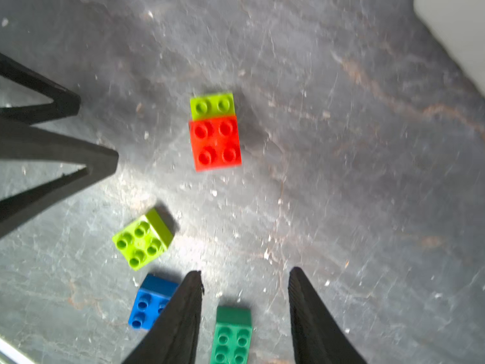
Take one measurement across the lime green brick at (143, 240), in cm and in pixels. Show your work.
Real size ≈ 3.1 cm
Edges: (131, 223), (156, 257)
Size in pixels = √((156 − 131)² + (257 − 223)²) = 42 px
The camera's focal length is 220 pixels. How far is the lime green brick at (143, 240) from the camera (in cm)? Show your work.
Depth = focal length × real size ÷ size in pixels = 220 × 3.1 ÷ 42 = 16.2 cm
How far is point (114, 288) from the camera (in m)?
0.192
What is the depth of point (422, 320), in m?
0.214
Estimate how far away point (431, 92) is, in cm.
18.5
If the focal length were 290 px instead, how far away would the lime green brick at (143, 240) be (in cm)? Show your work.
Depth = focal length × real size ÷ size in pixels = 290 × 3.1 ÷ 42 = 21.4 cm
